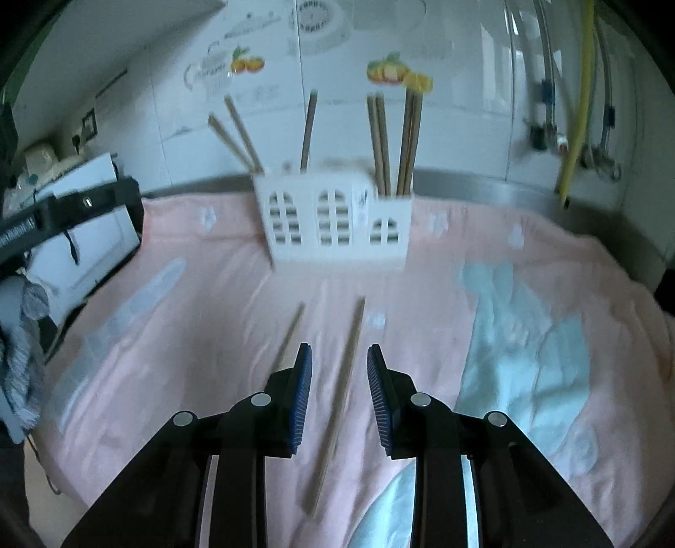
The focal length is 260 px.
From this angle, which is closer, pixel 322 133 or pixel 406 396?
pixel 406 396

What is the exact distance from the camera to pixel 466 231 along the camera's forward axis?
0.375 metres

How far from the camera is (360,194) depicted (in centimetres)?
28.0

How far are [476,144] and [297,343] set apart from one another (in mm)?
389

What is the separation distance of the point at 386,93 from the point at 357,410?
40.9 centimetres

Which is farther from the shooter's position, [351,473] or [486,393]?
[486,393]

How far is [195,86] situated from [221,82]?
0.207 feet

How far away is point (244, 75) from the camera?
306 millimetres

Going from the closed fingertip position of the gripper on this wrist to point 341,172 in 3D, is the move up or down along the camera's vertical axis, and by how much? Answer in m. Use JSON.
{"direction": "up", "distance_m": 0.161}

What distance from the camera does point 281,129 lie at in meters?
0.368

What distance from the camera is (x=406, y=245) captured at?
328mm

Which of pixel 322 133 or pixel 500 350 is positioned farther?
pixel 322 133

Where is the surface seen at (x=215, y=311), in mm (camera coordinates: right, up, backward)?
(-156, -32, -308)

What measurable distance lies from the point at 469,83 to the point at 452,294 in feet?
1.055

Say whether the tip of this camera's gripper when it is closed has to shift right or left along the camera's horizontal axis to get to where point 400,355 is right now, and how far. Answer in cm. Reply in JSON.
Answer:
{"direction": "right", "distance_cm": 6.2}

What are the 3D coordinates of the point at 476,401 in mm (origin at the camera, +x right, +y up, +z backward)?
(123, -102, -189)

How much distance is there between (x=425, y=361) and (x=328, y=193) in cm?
20.8

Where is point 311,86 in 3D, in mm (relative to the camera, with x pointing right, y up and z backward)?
(-40, 311, -313)

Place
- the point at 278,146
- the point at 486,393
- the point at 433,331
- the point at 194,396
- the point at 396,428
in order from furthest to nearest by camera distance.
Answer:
the point at 278,146, the point at 433,331, the point at 194,396, the point at 486,393, the point at 396,428

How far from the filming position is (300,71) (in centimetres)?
29.7

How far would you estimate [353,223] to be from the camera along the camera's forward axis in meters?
0.305

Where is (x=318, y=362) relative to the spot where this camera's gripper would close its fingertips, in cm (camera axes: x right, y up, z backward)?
(-1.9, -3.7, -11.7)

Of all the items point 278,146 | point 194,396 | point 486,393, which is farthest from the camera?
point 278,146

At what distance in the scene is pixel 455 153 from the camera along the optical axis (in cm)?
33.9

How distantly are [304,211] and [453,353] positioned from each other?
0.759ft

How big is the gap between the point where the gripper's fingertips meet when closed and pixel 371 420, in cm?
10.4

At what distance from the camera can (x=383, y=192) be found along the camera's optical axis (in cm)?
27.3
